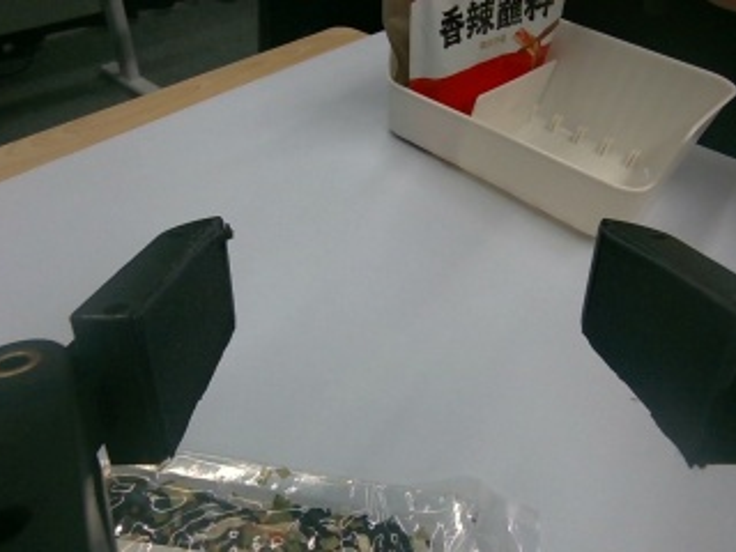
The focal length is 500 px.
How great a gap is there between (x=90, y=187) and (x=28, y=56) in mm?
1947

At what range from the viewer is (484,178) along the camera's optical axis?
1.278 feet

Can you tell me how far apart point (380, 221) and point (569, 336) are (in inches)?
5.77

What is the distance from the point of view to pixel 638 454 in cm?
24.8

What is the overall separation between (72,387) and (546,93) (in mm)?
472

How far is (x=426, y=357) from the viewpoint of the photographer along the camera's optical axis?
276 millimetres

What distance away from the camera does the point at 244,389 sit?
25.2cm

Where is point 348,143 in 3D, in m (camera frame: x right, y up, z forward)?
(-0.016, 0.112, 0.422)

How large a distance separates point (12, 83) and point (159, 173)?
5.856 ft

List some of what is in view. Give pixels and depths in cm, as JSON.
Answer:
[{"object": "pack", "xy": [293, 518], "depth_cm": 20.2}]

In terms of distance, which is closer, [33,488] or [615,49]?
[33,488]

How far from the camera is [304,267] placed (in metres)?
0.315

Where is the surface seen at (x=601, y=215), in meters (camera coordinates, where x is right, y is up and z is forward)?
(0.160, 0.042, 0.338)

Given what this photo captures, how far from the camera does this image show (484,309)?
0.306 metres

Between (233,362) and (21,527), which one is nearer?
(21,527)

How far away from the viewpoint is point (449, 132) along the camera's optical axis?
0.385m

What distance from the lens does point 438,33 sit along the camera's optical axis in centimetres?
35.7

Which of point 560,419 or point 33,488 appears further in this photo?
point 560,419
